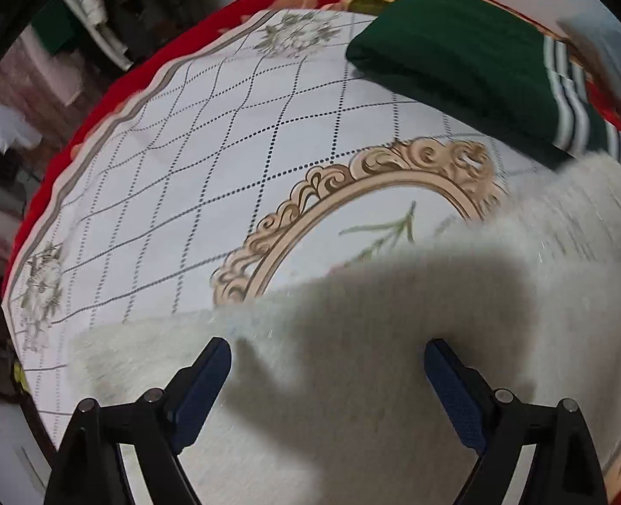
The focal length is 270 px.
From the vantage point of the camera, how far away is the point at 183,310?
0.168 meters

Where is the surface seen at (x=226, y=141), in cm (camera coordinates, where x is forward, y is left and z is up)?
(21.1, 7.4, 9.7)

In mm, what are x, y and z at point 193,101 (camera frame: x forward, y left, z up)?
(241, 131, 168)

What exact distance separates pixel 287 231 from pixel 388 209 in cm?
6.8

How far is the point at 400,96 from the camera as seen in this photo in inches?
7.98

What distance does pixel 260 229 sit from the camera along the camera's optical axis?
17.9 centimetres

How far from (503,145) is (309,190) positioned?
0.178 meters

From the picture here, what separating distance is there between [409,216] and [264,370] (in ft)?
0.435

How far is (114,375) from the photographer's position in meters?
0.149

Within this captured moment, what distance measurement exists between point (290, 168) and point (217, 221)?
66 mm

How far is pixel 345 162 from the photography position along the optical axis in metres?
0.186

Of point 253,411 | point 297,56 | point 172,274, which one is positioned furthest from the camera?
point 297,56

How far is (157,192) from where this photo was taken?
8.12 inches

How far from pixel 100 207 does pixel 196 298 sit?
0.568 feet

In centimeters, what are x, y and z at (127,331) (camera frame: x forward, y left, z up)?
(16.7, 14.6, -6.0)

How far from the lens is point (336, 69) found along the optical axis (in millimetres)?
227

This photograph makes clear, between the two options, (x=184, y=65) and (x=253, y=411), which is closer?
(x=253, y=411)

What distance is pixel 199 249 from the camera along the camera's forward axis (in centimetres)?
18.1

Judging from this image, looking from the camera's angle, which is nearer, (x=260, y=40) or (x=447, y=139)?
(x=447, y=139)

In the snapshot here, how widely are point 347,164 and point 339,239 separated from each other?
6.0cm

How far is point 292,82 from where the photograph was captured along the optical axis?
0.743 feet

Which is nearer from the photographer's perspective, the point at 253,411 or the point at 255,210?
the point at 253,411

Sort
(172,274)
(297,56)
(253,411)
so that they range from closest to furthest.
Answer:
(253,411) → (172,274) → (297,56)
